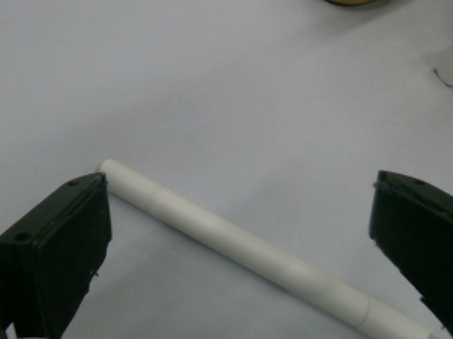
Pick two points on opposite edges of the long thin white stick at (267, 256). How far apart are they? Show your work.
Real span: about 1.2 cm
Edge pixels: (259, 273), (273, 247)
Apparent span = sqrt((273 - 259)^2 + (273 - 247)^2) = 30 px
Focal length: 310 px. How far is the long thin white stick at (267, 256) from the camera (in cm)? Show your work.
Distance = focal length * real span / apparent span = 310 * 1.2 / 30 = 12.4 cm
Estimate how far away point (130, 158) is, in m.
0.148
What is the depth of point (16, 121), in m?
0.154
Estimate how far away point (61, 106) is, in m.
0.161
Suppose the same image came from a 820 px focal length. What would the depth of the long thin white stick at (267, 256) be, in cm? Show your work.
Distance = focal length * real span / apparent span = 820 * 1.2 / 30 = 32.8 cm
